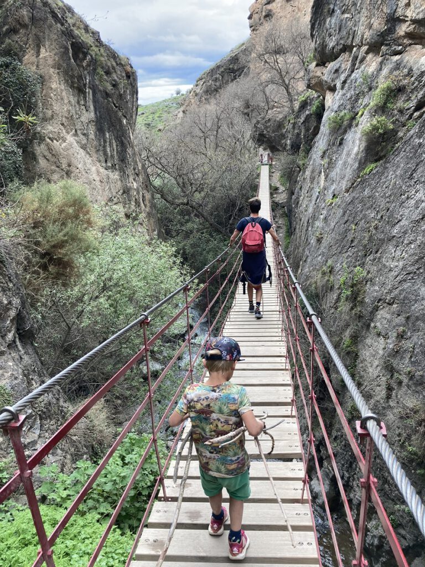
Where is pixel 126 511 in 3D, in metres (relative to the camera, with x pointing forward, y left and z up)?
(3.32, 0.80, -2.11)

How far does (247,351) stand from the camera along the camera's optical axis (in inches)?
189

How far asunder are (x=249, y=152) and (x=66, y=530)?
2179cm

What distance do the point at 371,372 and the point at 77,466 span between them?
419 cm

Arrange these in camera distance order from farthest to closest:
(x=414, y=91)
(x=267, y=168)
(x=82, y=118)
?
(x=267, y=168), (x=82, y=118), (x=414, y=91)

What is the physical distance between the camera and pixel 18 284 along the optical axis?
17.9 ft

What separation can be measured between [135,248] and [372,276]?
17.9ft

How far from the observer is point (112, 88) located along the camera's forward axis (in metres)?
14.0

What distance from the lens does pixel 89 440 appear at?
498 cm

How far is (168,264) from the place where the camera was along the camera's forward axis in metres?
9.79

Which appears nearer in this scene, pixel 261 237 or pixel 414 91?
pixel 261 237

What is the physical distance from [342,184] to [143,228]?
7850 millimetres

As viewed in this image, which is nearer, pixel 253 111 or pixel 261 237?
pixel 261 237

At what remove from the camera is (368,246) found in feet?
21.0

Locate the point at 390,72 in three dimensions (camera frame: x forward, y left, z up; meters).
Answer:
(7.33, -3.65, 4.32)

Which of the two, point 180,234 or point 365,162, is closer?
point 365,162

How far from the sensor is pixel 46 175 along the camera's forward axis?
1041cm

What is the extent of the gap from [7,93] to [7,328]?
7.83 m

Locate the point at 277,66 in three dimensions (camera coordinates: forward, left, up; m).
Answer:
(25.62, -4.65, 15.48)

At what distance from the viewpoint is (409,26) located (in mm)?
6852

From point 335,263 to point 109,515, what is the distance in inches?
243

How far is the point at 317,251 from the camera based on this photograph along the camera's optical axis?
9.34 metres

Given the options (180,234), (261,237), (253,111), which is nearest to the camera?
(261,237)
